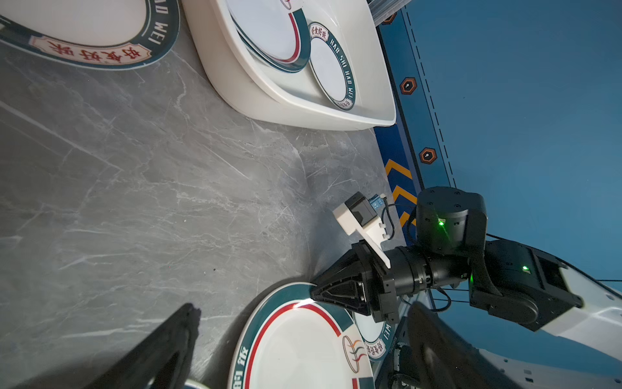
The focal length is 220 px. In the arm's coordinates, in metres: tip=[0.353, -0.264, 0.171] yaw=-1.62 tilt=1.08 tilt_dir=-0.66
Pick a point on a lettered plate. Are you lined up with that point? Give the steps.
Lettered plate: pixel (301, 347)
Where the gripper would land, going straight down: (172, 296)
Offset right in the image ≈ 0.166 m
Offset up in the image ≈ -0.069 m
Image right, in the arm's axes = (cos(yaw), sin(yaw)) = (cos(-1.62), sin(-1.62)) = (-0.049, -0.999)
Image up, in the arm's axes = (-sin(yaw), cos(yaw)) = (0.999, -0.049)
Move = offset right * image right + offset up * image up = 0.166 * (-0.049, -0.999) + (-0.069) * (0.999, -0.049) = (-0.077, -0.162) m
Goal = tip + move = (0.353, -0.264) + (-0.077, -0.162) = (0.276, -0.426) m
Distance to move = sqrt((-0.077)^2 + (-0.162)^2) = 0.179 m
Lined up (within 0.02 m)? 0.179 >= 0.02, so no
